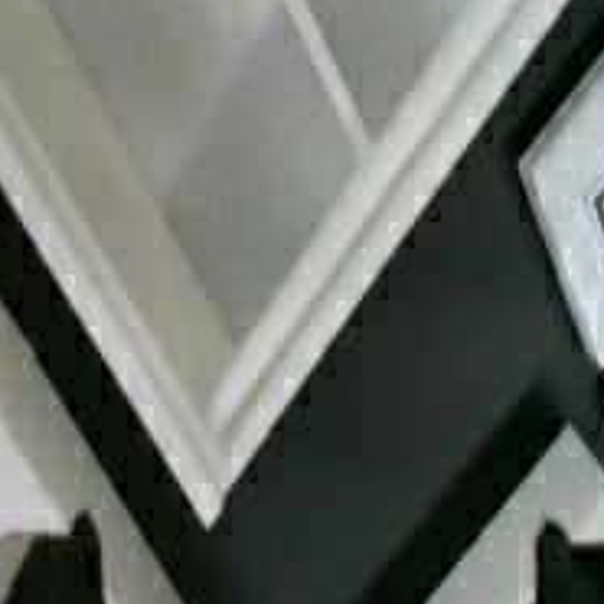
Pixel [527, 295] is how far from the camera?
8.1 inches
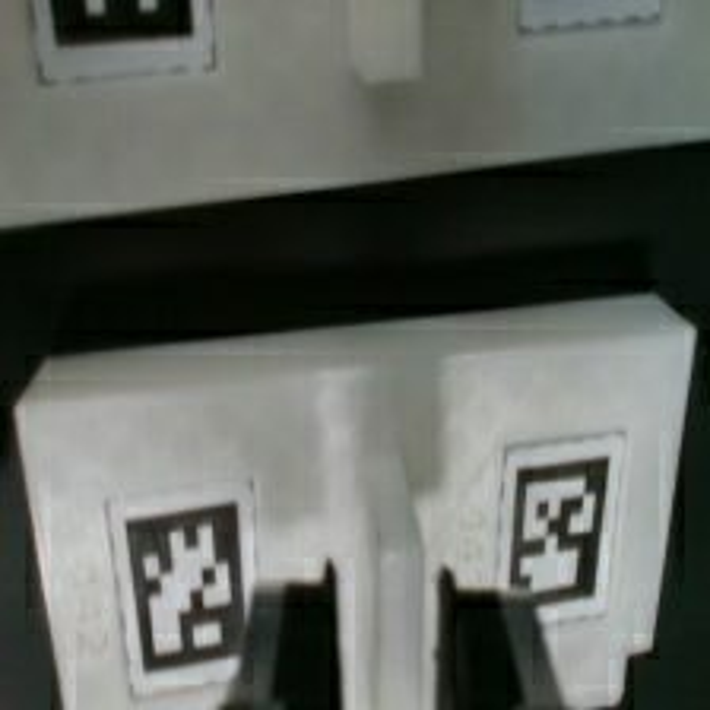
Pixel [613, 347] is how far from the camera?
3.8 inches
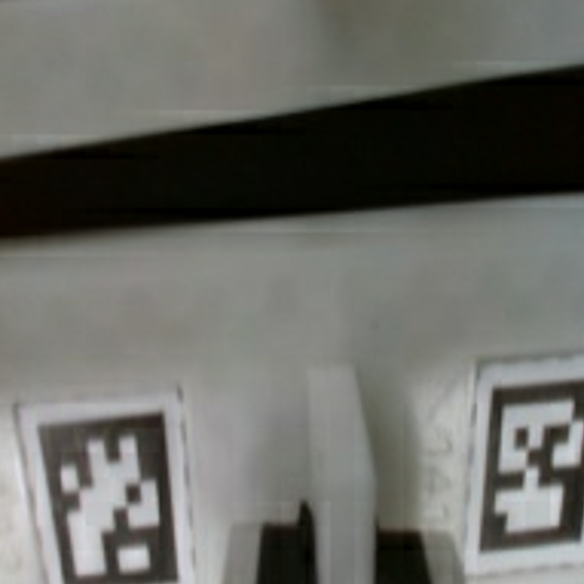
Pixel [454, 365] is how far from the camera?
2.9 inches
